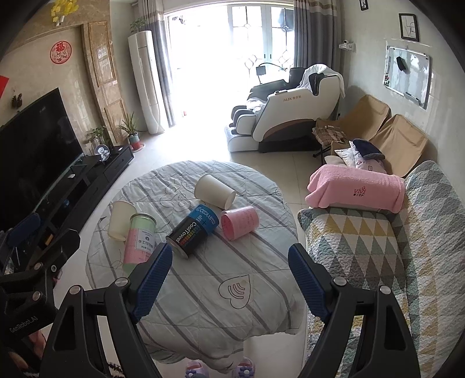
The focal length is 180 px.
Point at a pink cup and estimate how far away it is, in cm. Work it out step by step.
Location: (238, 222)
Edges: (237, 208), (243, 235)
Apparent size = √((243 − 237)² + (235 − 208)²) = 28 px
Actual size ≈ 5.8 cm
Depth = focal length × actual size / apparent size = 180 × 5.8 / 28 = 37.3 cm
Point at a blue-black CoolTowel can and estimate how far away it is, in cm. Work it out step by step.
Location: (194, 228)
Edges: (182, 220), (203, 240)
Apparent size = √((203 − 182)² + (240 − 220)²) = 29 px
Actual size ≈ 6.0 cm
Depth = focal length × actual size / apparent size = 180 × 6.0 / 29 = 37.2 cm
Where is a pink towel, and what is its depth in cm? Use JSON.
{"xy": [333, 184], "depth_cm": 75.7}
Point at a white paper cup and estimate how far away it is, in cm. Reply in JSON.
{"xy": [123, 210], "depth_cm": 39.7}
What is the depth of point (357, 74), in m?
1.317
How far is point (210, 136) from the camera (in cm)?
231.5
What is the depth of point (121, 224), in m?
0.379
